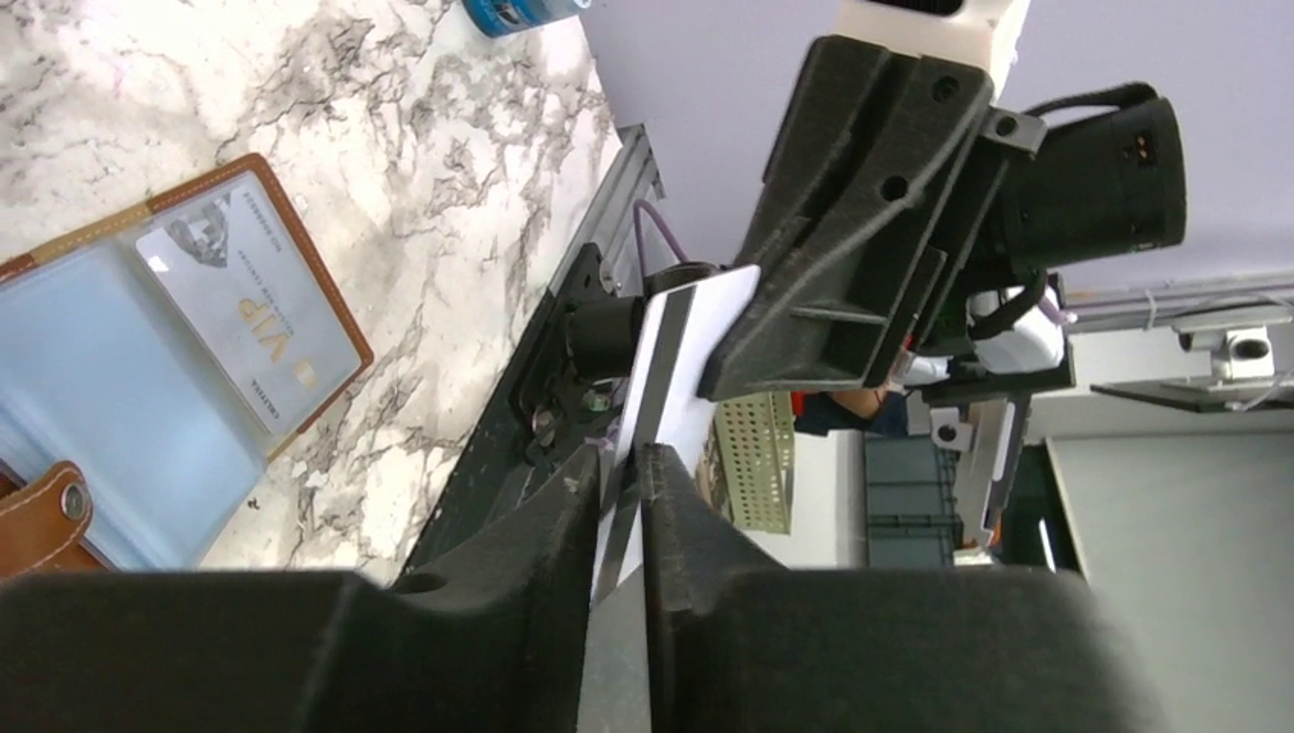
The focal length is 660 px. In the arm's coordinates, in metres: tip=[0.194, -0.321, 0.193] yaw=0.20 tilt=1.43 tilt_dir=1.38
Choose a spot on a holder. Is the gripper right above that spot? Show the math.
Holder: pixel (183, 367)
Where the gripper would land: (137, 486)
Offset right in the picture ≈ 0.011 m
Offset up in the picture ≈ 0.042 m
Picture right, in the arm's axes = (cos(yaw), sin(yaw)) = (cos(0.20), sin(0.20)) = (0.980, 0.199)
Picture up, in the arm's axes = (-sin(yaw), cos(yaw)) = (-0.199, 0.980)
Move = offset right × picture right + offset up × picture up = 0.011 × (0.980, 0.199) + 0.042 × (-0.199, 0.980) = (0.002, 0.043) m
Goal = tip + move = (0.194, -0.321) + (0.002, 0.043) = (0.196, -0.278) m
Length of the move = √(0.002² + 0.043²) = 0.043 m
Lined up (within 0.02 m)? 0.043 ≥ 0.02, so no
